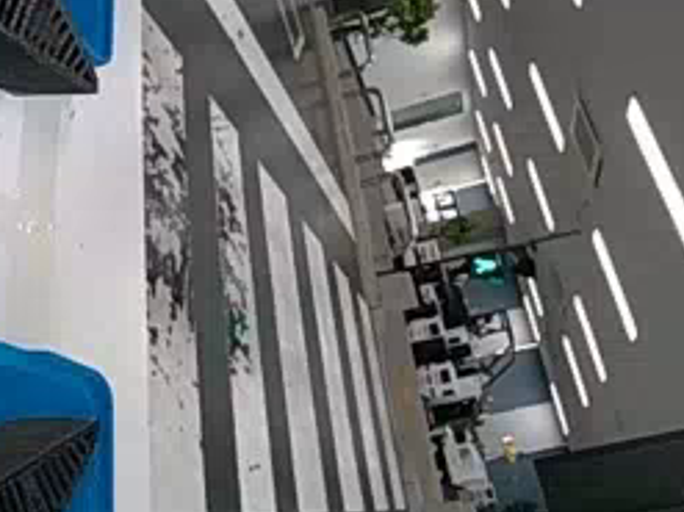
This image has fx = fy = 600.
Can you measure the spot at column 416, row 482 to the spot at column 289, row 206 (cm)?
Roughly 383.3 cm.

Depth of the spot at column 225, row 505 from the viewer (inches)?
About 93.8 in.

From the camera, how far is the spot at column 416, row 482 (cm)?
Depth: 676.0 cm.

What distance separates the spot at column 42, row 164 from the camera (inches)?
Roughly 22.1 in from the viewpoint.

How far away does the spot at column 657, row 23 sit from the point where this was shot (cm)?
The depth is 397.6 cm.

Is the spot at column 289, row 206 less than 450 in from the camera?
Yes

